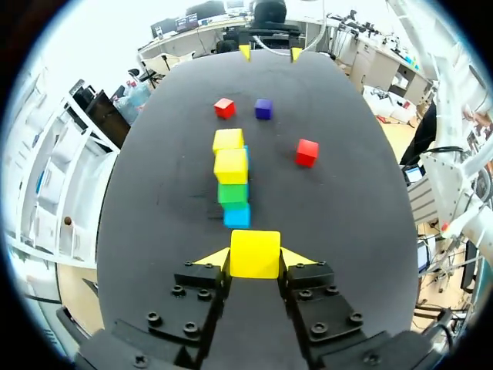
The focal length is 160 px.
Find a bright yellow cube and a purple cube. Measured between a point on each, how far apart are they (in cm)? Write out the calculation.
Bright yellow cube: at (228, 138), depth ≈ 18.8 cm
Purple cube: at (263, 105), depth ≈ 28.9 cm
Gap in the image plane ≈ 11.2 cm
Depth gap = 28.9 - 18.8 = 10.1 cm
Total distance = sqrt(gap in the image plane^2 + depth gap^2) = sqrt(11.2^2 + 10.1^2) = 15.1 cm
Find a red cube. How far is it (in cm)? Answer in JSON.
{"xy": [306, 153], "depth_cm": 24.2}
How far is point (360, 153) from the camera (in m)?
0.271
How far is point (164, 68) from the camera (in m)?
1.245
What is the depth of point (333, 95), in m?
0.346
